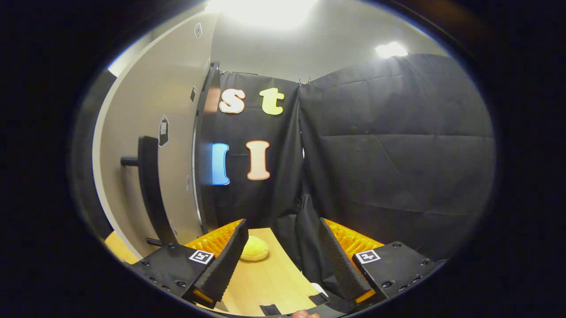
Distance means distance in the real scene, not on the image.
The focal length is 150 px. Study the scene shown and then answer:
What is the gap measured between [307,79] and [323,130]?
89.4 centimetres

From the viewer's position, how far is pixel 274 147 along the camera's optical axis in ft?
3.599

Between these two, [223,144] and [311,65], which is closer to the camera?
[223,144]

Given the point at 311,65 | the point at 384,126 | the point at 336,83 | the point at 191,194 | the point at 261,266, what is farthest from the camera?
the point at 311,65

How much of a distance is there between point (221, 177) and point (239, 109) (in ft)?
1.885

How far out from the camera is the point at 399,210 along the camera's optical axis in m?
0.465

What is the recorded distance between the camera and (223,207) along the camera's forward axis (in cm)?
87.2

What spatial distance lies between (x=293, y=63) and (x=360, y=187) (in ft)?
4.431

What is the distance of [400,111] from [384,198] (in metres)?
0.495

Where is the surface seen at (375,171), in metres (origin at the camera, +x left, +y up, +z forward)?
(-0.452, -0.054, 0.603)

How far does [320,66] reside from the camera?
41.45 inches

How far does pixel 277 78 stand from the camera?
114.5 centimetres

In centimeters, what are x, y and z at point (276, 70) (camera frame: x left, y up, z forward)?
(8.9, 108.7, 118.4)

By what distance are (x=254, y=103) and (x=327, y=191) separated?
0.916m

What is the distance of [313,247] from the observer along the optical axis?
790 mm

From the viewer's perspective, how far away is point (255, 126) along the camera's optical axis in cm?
102.8

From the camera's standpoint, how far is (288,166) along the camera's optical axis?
110.4 centimetres

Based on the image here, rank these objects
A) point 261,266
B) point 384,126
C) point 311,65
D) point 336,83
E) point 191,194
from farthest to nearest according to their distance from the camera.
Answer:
point 311,65
point 336,83
point 384,126
point 261,266
point 191,194

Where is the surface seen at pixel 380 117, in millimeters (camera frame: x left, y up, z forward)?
(-506, 268, 588)

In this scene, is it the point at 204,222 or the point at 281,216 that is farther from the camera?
the point at 281,216

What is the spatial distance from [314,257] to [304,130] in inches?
43.28

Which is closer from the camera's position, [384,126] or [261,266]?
[261,266]

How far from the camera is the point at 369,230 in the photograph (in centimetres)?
56.8
